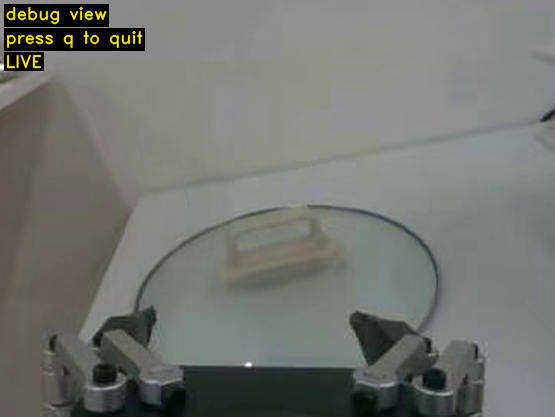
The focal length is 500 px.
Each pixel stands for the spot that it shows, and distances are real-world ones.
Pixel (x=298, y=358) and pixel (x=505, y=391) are 5.6 in apart.
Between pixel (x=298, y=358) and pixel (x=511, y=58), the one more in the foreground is pixel (x=298, y=358).
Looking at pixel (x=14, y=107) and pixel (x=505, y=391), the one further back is pixel (x=14, y=107).
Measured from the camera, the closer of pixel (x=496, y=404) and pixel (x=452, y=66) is pixel (x=496, y=404).
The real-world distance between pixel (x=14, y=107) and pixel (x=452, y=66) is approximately 23.4 in.
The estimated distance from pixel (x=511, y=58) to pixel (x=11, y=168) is 27.8 in.
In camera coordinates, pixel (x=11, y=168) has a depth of 27.4 in.
